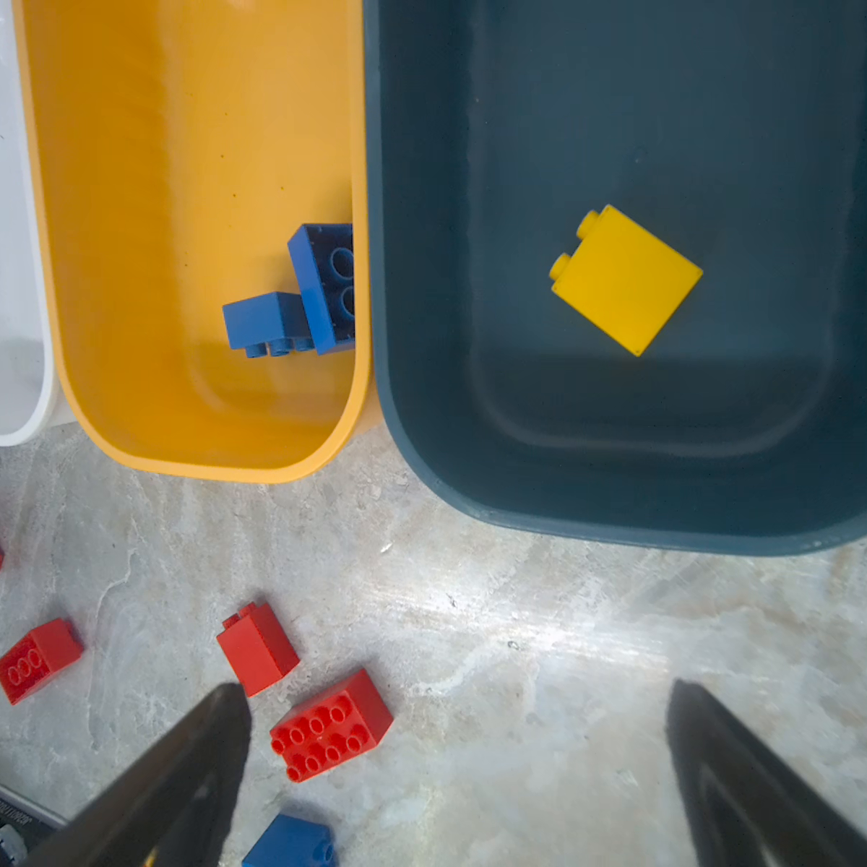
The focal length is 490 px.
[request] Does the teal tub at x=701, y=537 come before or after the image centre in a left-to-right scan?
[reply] After
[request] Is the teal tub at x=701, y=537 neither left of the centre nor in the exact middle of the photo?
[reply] Yes
